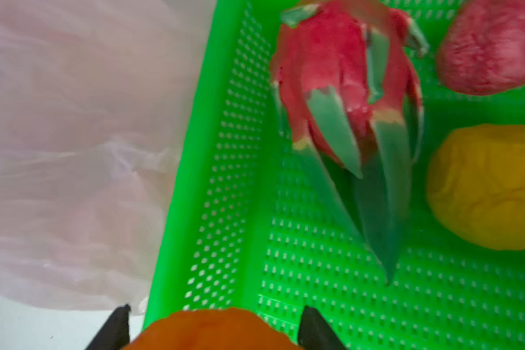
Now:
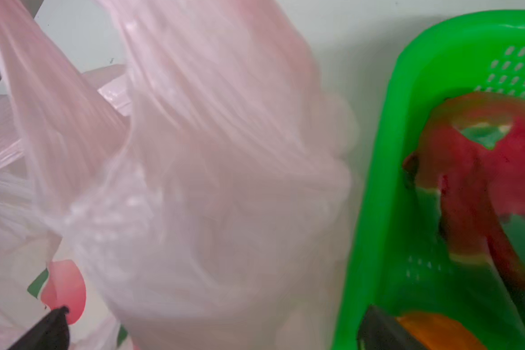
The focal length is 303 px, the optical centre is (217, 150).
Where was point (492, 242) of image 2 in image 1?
[310, 124]
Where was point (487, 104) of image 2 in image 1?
out of view
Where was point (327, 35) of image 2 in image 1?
out of view
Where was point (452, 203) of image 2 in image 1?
[286, 94]
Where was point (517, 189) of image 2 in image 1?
[317, 66]
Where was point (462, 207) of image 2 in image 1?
[292, 96]
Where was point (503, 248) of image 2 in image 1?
[317, 128]
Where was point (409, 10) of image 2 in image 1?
out of view
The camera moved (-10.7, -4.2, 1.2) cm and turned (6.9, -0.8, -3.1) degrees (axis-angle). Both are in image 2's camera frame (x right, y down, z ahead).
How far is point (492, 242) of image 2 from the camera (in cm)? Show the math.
Match in image 1: (310, 124)
Lens distortion: small, but non-square pixels can throw off triangulation
Depth by eye ~ 19.0 cm
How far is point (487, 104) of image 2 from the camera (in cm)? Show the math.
Match in image 1: out of view, so can't triangulate
Depth by eye ~ 20.1 cm
